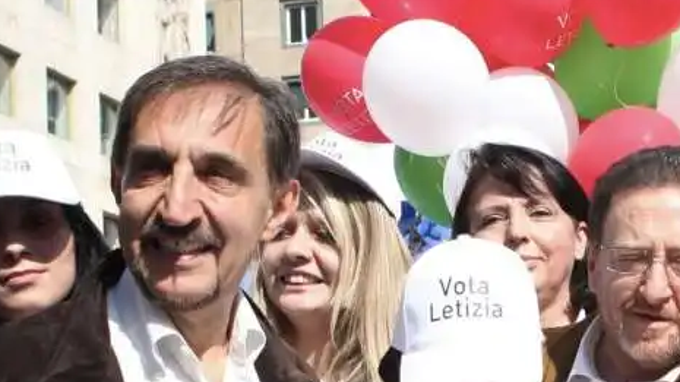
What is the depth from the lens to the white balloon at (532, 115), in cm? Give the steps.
Edges: (483, 96), (578, 133)
Real size across the line of sight: about 30.8 cm
Size in the image = sqrt((578 - 483)^2 + (133 - 96)^2) = 102 px
Focal length: about 1390 px
Depth = focal length * real size / size in the image = 1390 * 30.8 / 102 = 419.7 cm
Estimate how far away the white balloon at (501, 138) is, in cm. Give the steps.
Edges: (444, 200), (549, 144)
Real size across the line of sight: about 31.8 cm
Size in the image = sqrt((549 - 444)^2 + (200 - 144)^2) = 119 px
Depth = focal length * real size / size in the image = 1390 * 31.8 / 119 = 371.4 cm
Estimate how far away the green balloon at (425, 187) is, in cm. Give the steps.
Edges: (395, 147), (449, 227)
Real size across the line of sight: about 32.5 cm
Size in the image = sqrt((449 - 395)^2 + (227 - 147)^2) = 97 px
Depth = focal length * real size / size in the image = 1390 * 32.5 / 97 = 465.7 cm
